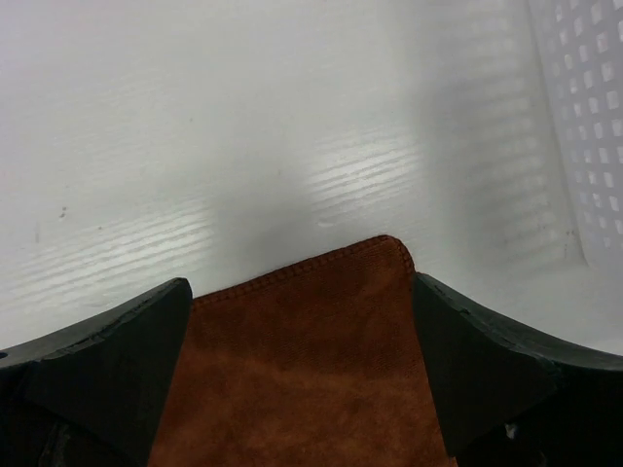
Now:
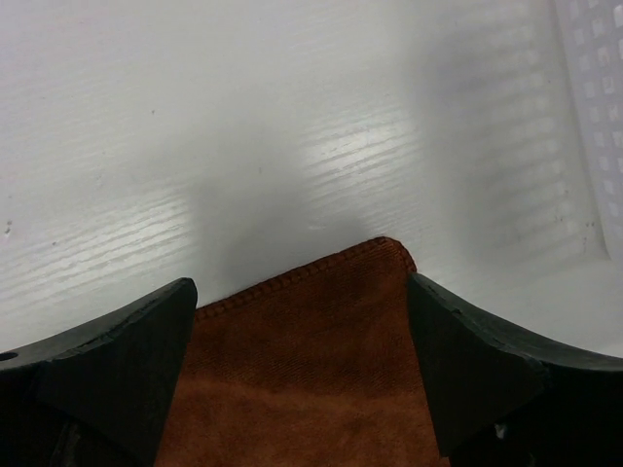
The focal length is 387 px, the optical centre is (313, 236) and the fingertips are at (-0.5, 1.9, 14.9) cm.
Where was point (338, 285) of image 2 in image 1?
[343, 275]
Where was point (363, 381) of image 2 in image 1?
[363, 363]
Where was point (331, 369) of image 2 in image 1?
[335, 350]
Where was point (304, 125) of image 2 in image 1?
[317, 136]
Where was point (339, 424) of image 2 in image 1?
[339, 403]
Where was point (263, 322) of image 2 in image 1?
[276, 305]
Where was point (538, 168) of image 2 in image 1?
[524, 181]
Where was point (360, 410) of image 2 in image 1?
[359, 390]
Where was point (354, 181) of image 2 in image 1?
[360, 185]
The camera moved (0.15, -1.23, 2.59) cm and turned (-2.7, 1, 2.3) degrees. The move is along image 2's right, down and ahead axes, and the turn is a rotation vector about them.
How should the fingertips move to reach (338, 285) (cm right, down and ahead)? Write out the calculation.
Match in image 1: (343, 275)
Lens distortion: small
Corrected for the turn = (343, 275) rotated by (2.7, -1, -2.3) degrees = (337, 256)
Disparity in y = 256 - 285 = -29 px
Pixels from centre = 256 - 236 = 20 px
Depth = (focal length × move down - pixels from centre × move ahead) / disparity = (387 × (-1.23) - 20 × 2.59) / (-29) = (-476.01 - 51.8) / (-29) = -527.81 / (-29) = 18.2 cm
Right of the camera = (x - centre x) × depth / focal length = (338 - 313) × 18.2 / 387 = 1.2 cm
Down from the camera = (y - centre y) × depth / focal length = (285 - 236) × 18.2 / 387 = 2.3 cm
Offset = (right, down, depth) - fingertips = (1.2, 2.3, 18.2) - (-0.5, 1.9, 14.9) = (1.7, 0.4, 3.3) cm
Would closing now pinch that exact spot? no
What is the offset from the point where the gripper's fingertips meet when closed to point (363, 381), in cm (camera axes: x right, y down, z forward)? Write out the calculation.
Match in image 1: (363, 363)
Lens distortion: small
Corrected for the turn = (363, 363) rotated by (2.7, -1, -2.3) degrees = (360, 341)
Disparity in y = 341 - 381 = -40 px
Pixels from centre = 341 - 236 = 105 px
Depth = (focal length × move down - pixels from centre × move ahead) / disparity = (387 × (-1.23) - 105 × 2.59) / (-40) = (-476.01 - 271.95) / (-40) = -747.96 / (-40) = 18.7 cm
Right of the camera = (x - centre x) × depth / focal length = (363 - 313) × 18.7 / 387 = 2.4 cm
Down from the camera = (y - centre y) × depth / focal length = (381 - 236) × 18.7 / 387 = 7.0 cm
Offset = (right, down, depth) - fingertips = (2.4, 7.0, 18.7) - (-0.5, 1.9, 14.9) = (2.9, 5.1, 3.8) cm
Would closing now pinch that exact spot? no
